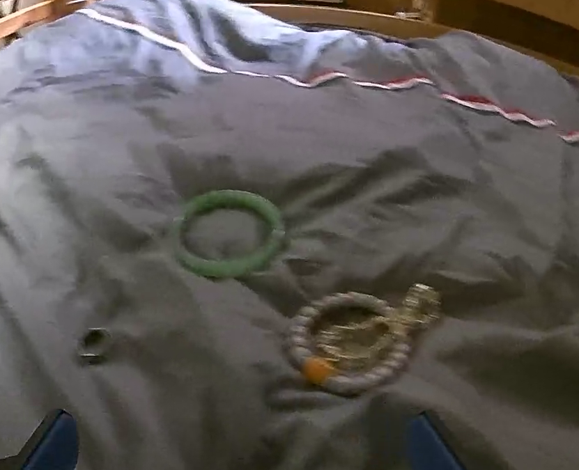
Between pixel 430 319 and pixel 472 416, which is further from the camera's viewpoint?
pixel 430 319

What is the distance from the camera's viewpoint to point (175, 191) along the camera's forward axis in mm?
310

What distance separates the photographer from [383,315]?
0.235 metres

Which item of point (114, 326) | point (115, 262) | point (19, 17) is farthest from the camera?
point (19, 17)

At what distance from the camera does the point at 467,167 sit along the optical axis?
324 millimetres

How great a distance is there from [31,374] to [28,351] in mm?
15

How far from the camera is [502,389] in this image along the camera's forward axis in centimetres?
19.0

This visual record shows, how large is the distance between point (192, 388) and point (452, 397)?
4.83 inches

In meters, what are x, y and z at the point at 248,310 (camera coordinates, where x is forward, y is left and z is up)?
(0.229, 0.022, -0.040)

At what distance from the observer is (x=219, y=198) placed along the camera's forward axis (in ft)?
0.999

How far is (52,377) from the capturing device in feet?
0.626

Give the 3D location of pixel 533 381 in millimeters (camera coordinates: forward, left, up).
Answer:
(188, -128, -69)

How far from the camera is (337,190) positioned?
0.983 ft

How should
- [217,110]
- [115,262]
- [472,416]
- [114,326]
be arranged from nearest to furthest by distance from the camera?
[472,416] → [114,326] → [115,262] → [217,110]

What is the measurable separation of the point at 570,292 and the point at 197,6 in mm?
548

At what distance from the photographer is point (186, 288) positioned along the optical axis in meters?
0.221

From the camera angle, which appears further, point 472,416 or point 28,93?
point 28,93

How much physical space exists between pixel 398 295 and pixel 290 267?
2.57 inches

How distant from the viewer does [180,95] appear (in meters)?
0.439

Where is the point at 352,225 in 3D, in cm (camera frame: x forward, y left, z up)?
(27.5, -4.0, 0.6)

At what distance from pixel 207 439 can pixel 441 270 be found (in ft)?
0.536

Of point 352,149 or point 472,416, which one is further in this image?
point 352,149

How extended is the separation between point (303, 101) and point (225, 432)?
32.5 cm
